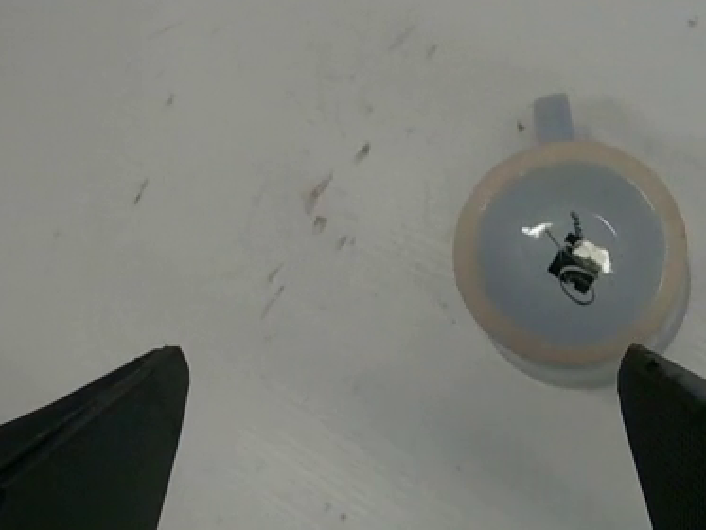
To grab the mug, do I steer left or right? Answer: right
Please estimate how far the mug lies ahead of the gripper tips along its pointing axis. Measure in centimeters. Leave out the unit. Answer: 6.2
